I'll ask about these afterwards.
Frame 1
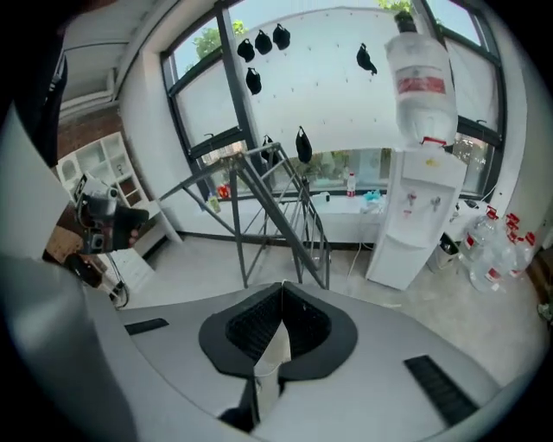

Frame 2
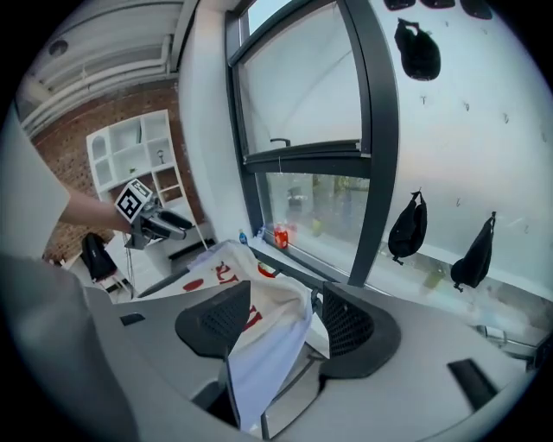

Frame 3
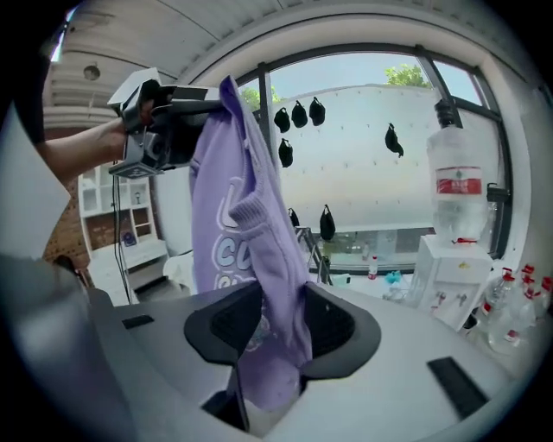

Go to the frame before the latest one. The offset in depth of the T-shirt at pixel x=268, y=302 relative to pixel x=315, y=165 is -30.4 centimeters.
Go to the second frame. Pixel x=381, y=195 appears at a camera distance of 34.8 centimeters.
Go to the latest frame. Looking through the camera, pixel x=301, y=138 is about 99.5 centimeters away.
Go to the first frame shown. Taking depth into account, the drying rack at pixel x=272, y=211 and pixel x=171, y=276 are 161.0 centimeters apart.
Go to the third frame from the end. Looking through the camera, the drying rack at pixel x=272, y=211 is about 46.8 centimeters away.
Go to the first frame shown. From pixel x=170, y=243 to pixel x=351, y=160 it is 276.8 centimeters.
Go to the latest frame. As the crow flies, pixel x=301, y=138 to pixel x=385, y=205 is 87.4 centimeters.
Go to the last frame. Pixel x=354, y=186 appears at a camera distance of 93.2 centimeters.
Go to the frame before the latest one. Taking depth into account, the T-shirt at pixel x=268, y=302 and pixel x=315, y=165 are 51.5 centimeters apart.
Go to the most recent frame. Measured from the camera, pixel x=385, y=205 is 86.6 centimeters away.
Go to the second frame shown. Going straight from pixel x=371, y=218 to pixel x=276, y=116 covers 66.9 centimeters.
